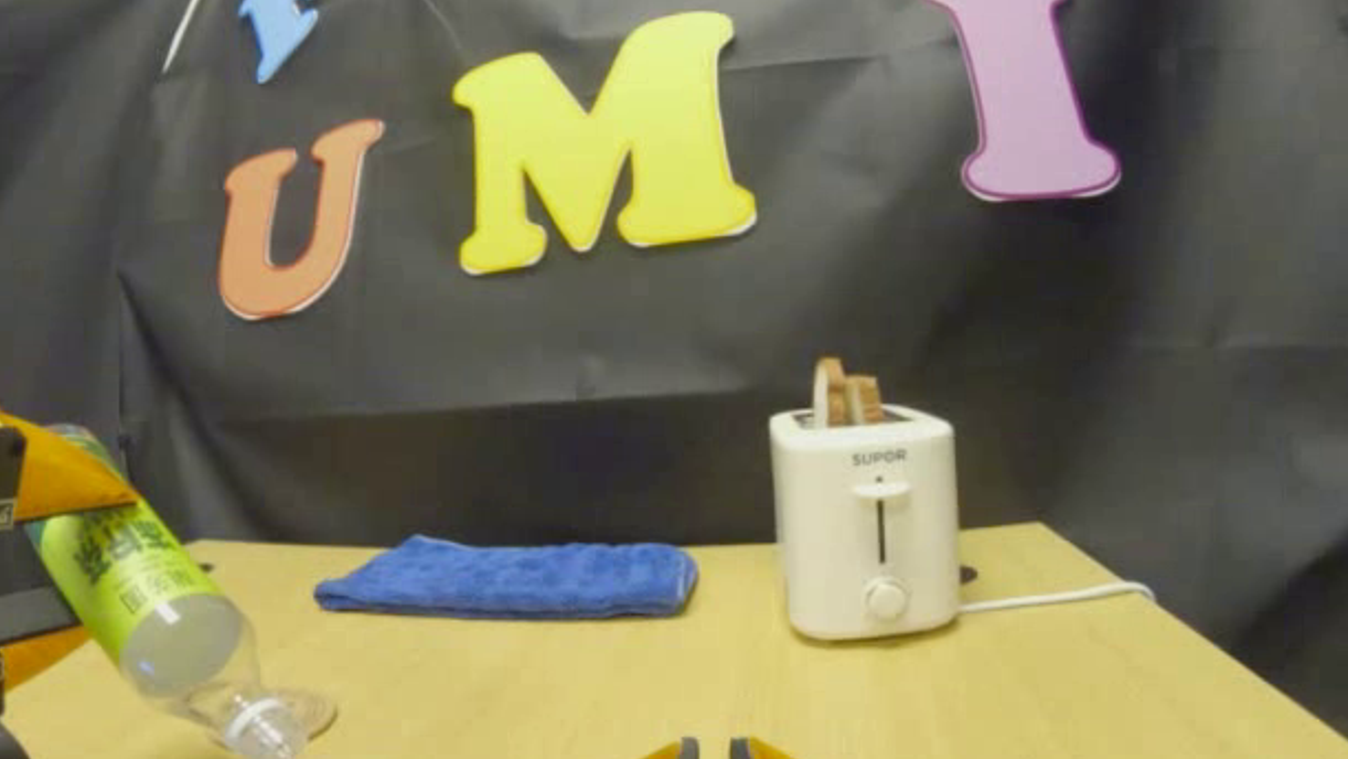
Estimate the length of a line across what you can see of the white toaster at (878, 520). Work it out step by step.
Real size ≈ 12.2 cm
Edges: (777, 527), (956, 516)
Size in pixels = √((956 - 777)² + (527 - 516)²) = 179 px
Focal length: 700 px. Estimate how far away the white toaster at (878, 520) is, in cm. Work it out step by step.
Depth = focal length × real size / size in pixels = 700 × 12.2 / 179 = 47.7 cm
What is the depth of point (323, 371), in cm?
80.1
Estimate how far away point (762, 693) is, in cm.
40.3
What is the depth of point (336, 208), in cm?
80.1
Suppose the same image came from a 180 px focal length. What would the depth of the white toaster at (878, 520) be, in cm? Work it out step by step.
Depth = focal length × real size / size in pixels = 180 × 12.2 / 179 = 12.3 cm
